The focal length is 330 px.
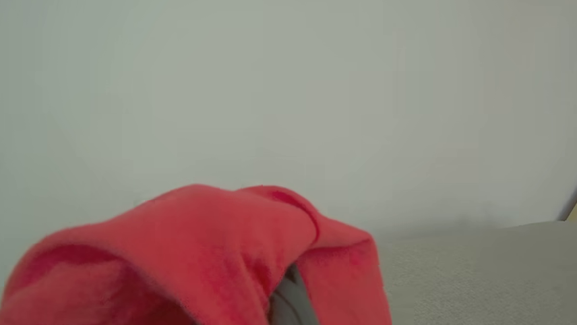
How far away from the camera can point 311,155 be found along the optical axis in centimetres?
43.6

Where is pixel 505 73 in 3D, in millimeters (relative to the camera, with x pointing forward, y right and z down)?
(515, 312, -126)

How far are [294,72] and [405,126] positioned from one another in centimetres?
18.5

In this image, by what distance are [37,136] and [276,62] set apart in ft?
0.821

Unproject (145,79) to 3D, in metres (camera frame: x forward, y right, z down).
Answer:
(0.326, -0.139, -0.081)

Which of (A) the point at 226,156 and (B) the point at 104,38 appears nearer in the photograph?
(B) the point at 104,38

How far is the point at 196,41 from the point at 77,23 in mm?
104

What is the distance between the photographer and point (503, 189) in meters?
0.629

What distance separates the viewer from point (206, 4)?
32.7 cm

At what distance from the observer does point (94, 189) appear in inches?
13.33

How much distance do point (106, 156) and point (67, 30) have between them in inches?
4.63

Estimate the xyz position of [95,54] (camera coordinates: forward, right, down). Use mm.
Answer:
(301, -176, -98)

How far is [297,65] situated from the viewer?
1.262 feet

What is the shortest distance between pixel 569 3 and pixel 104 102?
2.062 feet

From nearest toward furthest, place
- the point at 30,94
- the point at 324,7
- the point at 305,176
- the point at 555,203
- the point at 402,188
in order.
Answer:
1. the point at 30,94
2. the point at 324,7
3. the point at 305,176
4. the point at 402,188
5. the point at 555,203

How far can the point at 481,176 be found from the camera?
588 mm

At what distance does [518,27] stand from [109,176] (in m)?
0.559

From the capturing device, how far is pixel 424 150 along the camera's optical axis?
0.510m

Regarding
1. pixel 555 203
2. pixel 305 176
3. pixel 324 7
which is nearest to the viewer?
pixel 324 7

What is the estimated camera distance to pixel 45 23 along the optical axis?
27.8cm

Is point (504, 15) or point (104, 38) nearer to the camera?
point (104, 38)

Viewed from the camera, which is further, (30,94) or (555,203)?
(555,203)

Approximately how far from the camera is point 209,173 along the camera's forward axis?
0.388 meters
